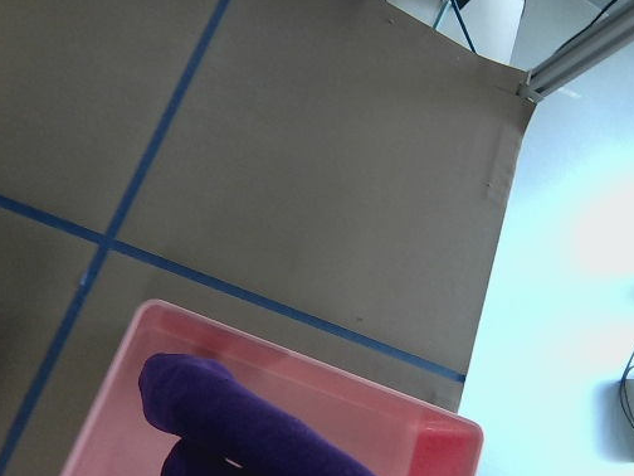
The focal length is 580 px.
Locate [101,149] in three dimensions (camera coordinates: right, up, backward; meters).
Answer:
(-0.202, 0.083, -0.560)

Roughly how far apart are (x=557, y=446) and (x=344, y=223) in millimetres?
1271

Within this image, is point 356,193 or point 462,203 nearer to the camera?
point 356,193

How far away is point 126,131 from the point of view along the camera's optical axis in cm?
57.2

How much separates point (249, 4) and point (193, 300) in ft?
1.08

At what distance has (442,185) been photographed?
682mm

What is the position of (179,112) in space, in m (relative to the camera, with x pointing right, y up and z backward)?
(-0.137, 0.125, -0.594)

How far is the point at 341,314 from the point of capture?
604mm

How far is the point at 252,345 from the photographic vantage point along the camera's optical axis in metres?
0.48

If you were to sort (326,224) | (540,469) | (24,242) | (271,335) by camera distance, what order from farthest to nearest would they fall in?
(540,469) > (326,224) > (271,335) > (24,242)

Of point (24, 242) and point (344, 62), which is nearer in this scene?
point (24, 242)

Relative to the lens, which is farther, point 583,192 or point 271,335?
point 583,192

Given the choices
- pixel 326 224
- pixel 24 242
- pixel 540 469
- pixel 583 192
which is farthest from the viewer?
pixel 583 192

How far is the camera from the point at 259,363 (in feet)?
1.81

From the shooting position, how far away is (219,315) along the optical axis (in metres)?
0.56

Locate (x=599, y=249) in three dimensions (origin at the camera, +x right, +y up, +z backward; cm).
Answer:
(88.3, -3.7, -177.4)

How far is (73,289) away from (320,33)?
383mm

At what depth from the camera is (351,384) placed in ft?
1.68

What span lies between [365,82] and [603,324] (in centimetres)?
138.9

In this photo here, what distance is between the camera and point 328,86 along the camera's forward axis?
0.66 meters

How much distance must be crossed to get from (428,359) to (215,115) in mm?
343

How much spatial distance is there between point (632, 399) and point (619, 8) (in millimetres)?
1468

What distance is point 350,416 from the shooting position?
1.903 feet
